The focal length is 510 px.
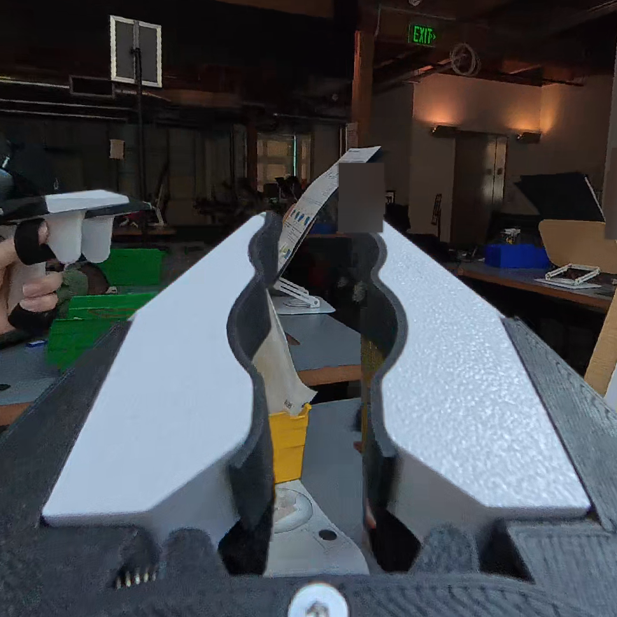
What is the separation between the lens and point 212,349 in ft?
0.295

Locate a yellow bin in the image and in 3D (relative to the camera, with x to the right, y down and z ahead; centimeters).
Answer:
[288,444], at (-2.3, 16.5, 67.9)

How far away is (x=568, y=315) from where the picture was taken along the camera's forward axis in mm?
2017

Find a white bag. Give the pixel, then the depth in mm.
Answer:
(276, 361), 676 mm

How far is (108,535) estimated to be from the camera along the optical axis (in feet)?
0.215

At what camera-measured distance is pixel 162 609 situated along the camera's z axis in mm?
55

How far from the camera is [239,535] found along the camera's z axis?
535 mm

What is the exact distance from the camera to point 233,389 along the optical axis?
0.083 m
